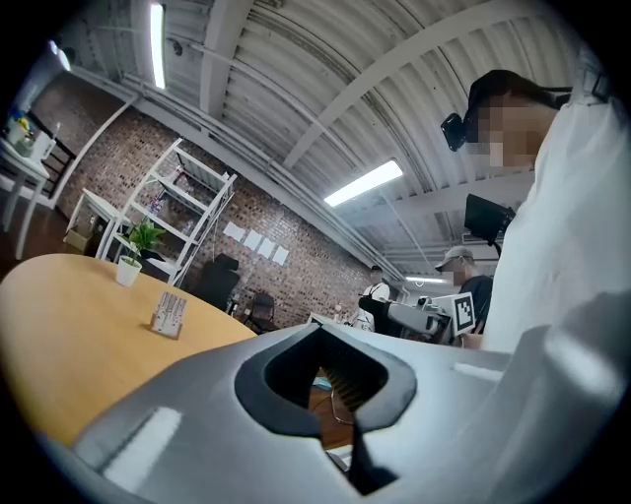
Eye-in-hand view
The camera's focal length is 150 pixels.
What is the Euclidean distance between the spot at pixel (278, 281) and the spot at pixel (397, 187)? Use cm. 268
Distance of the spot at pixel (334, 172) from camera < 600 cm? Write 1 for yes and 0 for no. 1
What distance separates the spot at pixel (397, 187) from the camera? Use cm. 214
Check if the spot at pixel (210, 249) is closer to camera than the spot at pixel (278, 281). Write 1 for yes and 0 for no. 1
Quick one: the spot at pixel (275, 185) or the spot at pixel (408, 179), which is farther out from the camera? spot at pixel (275, 185)
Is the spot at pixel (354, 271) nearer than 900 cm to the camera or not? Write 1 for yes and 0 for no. 1
